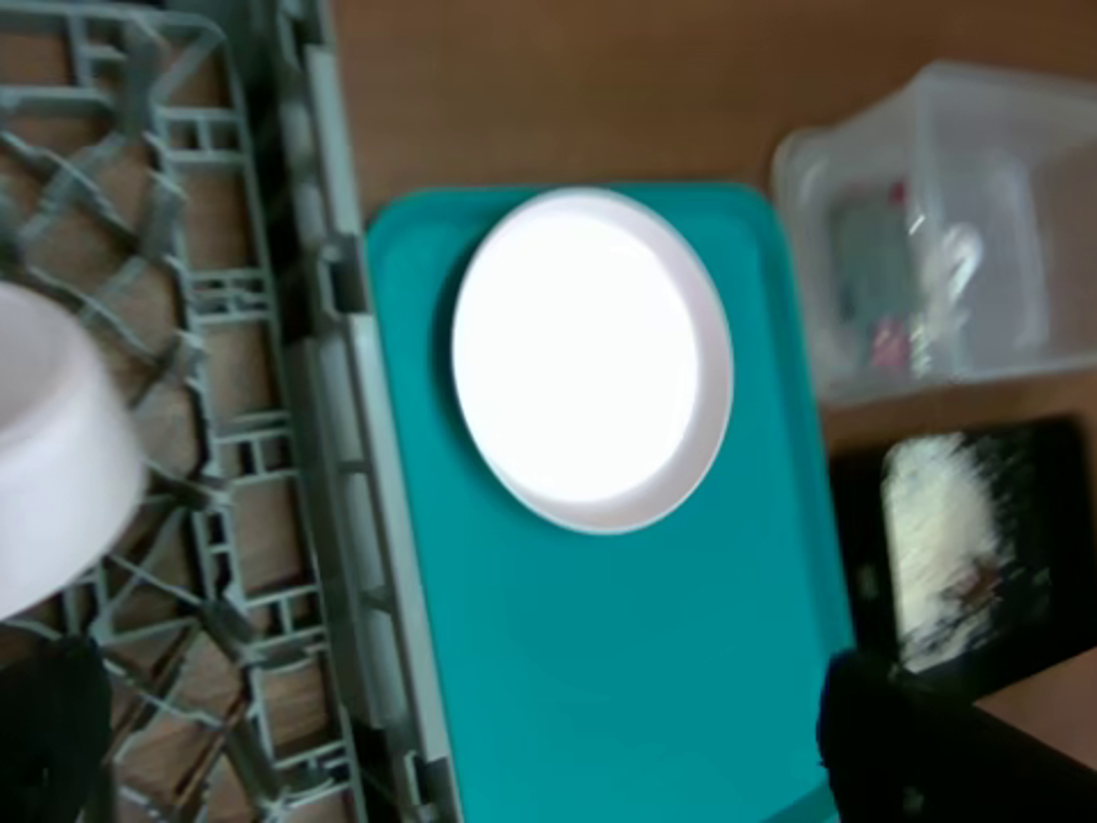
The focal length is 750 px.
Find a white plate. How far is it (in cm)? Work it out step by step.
Location: (593, 350)
Opposite edges: (593, 190), (593, 531)
Size in the image = 531 − 190 = 341 px
True size ≈ 18.9 cm
Distance = focal length × true size / size in the image = 750 × 18.9 / 341 = 41.6 cm
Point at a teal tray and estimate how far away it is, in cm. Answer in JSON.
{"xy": [634, 648], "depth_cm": 42.5}
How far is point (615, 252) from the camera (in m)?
0.426
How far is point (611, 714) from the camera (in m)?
0.415
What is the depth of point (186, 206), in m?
0.323
